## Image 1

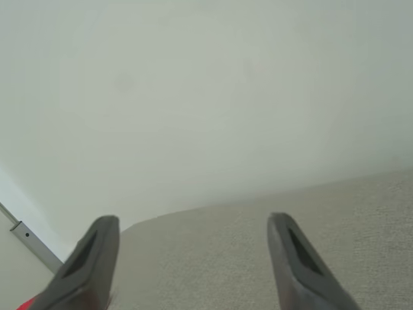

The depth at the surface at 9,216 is 109 centimetres.
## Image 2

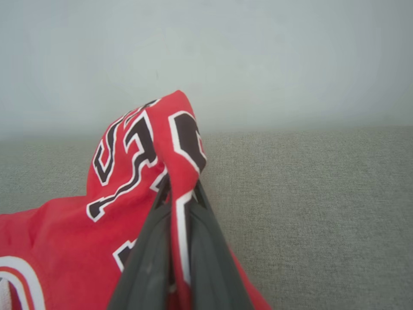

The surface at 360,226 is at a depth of 17 centimetres.
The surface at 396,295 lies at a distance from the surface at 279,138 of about 16 centimetres.
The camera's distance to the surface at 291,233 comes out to 16 centimetres.
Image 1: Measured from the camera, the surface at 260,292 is 32 centimetres away.
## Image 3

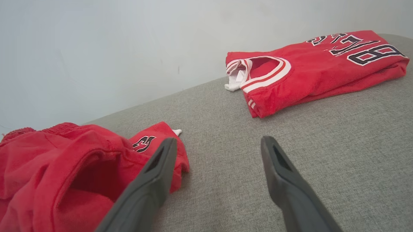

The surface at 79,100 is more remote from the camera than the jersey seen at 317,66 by 35 centimetres.
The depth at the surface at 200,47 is 52 centimetres.
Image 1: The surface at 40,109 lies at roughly 84 centimetres from the camera.
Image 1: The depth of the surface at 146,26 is 60 centimetres.
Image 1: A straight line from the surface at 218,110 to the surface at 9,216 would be 80 centimetres long.
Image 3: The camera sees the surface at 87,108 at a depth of 60 centimetres.
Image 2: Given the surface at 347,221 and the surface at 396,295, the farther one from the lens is the surface at 347,221.
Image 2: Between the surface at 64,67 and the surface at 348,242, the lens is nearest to the surface at 348,242.
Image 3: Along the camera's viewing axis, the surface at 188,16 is 49 centimetres out.
